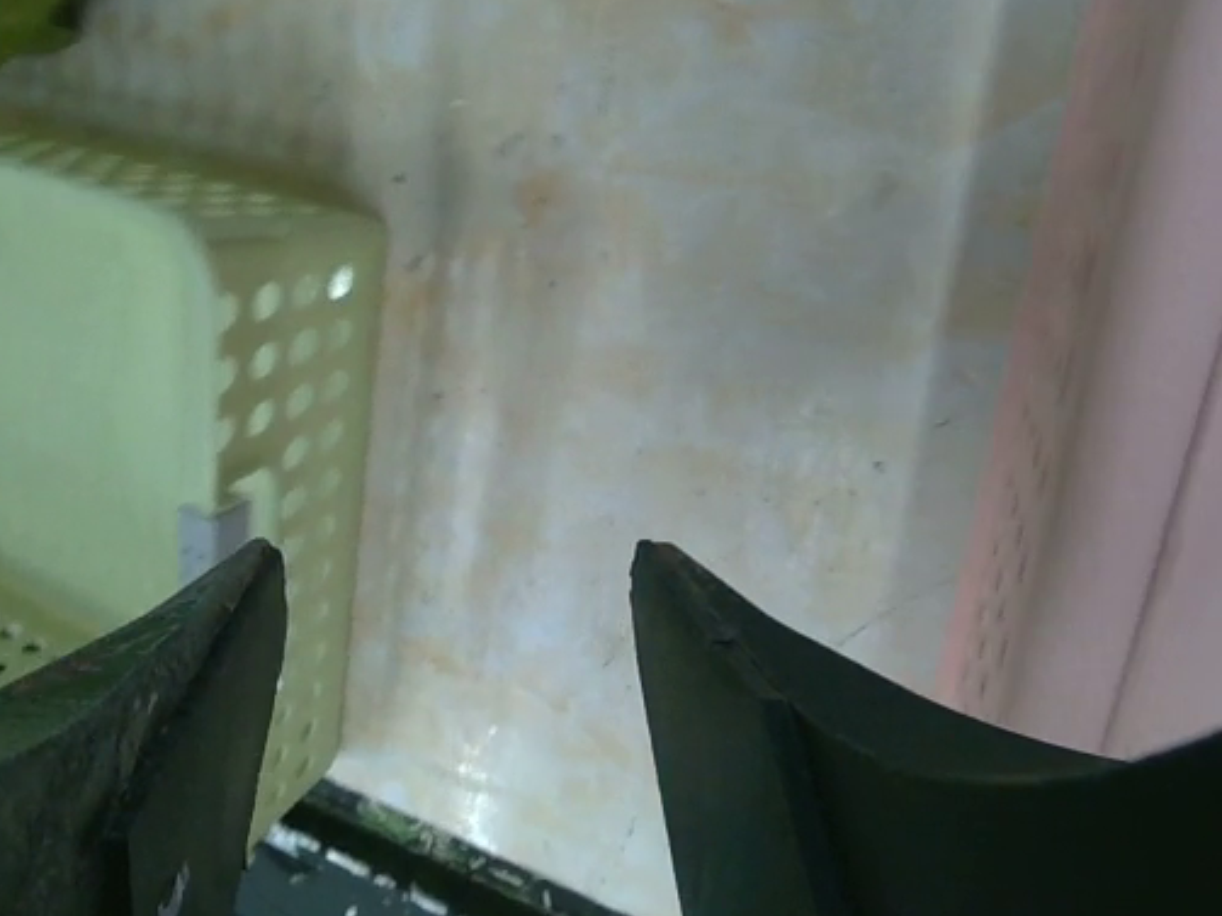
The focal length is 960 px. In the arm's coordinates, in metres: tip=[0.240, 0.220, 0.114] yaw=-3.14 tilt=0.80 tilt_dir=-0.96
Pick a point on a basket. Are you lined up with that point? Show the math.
Basket: pixel (32, 368)
Spot straight below the gripper: (681, 425)
Offset right in the image ≈ -0.254 m
Offset up in the image ≈ -0.011 m, after correcting for the viewing angle (in raw pixels, the point is above the landing spot)
Image right, in the arm's axes = (cos(yaw), sin(yaw)) = (cos(-3.14), sin(-3.14)) = (-1.000, -0.002)
Image up, in the arm's axes = (-sin(yaw), cos(yaw)) = (0.002, -1.000)
Move = offset right * image right + offset up * image up = -0.254 * (-1.000, -0.002) + (-0.011) * (0.002, -1.000) = (0.254, 0.012) m
New position = tip + move = (0.240, 0.220) + (0.254, 0.012) = (0.494, 0.232) m
Length of the move = sqrt(0.254^2 + 0.012^2) = 0.254 m
Lined up (within 0.02 m)? 0.254 >= 0.02, so no
